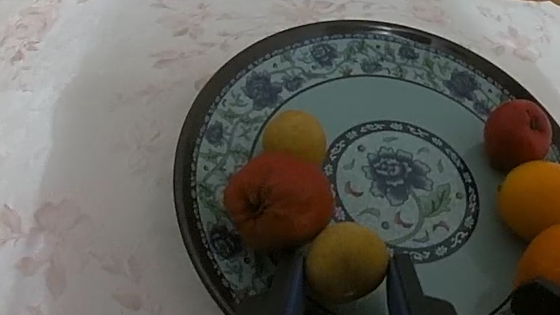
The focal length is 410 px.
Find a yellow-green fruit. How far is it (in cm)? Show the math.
Location: (345, 264)
Edges: (313, 291), (376, 235)
Span in pixels = √((376 − 313)² + (291 − 235)²) = 84 px
True span ≈ 2.4 cm
Distance from the camera = focal length × true span / span in pixels = 410 × 2.4 / 84 = 11.7 cm
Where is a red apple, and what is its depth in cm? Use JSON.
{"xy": [519, 135], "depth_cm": 15.8}
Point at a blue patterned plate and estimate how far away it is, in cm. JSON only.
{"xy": [400, 103], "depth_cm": 19.0}
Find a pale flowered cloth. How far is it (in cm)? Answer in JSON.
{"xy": [6, 246], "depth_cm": 11.4}
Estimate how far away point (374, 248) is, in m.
0.114
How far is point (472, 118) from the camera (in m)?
0.194
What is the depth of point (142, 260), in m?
0.127
